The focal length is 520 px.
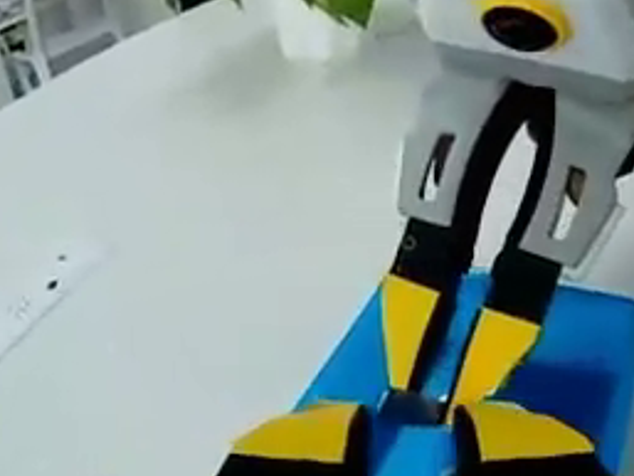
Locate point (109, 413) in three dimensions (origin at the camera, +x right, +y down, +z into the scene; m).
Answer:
(-0.123, 0.103, 0.276)

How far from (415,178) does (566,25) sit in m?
0.081

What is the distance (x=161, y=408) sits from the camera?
275 millimetres

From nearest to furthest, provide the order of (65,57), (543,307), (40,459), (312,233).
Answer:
(543,307) → (40,459) → (312,233) → (65,57)

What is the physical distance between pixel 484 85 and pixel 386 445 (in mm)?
165

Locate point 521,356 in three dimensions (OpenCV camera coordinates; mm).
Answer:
(67, 41, 162)

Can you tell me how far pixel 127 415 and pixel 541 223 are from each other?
0.788 feet

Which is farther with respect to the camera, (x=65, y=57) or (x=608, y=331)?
(x=65, y=57)

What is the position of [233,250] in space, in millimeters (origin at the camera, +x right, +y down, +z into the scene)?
(-61, 10, 376)

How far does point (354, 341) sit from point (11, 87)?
2.567m

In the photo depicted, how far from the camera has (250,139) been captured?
511mm

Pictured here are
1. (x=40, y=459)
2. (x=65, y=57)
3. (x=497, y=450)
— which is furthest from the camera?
(x=65, y=57)

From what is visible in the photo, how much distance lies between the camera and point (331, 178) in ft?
1.398

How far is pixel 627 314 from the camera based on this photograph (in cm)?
19.5

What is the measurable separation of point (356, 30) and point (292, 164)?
11.31 inches

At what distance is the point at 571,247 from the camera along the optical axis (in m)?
0.158

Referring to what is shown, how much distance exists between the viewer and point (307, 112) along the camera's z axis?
21.12 inches

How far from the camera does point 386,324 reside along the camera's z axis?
183mm

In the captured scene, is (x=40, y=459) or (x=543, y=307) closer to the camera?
(x=543, y=307)

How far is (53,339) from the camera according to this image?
332 mm

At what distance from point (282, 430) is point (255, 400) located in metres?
0.180

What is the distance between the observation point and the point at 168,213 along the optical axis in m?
0.429

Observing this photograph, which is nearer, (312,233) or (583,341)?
(583,341)
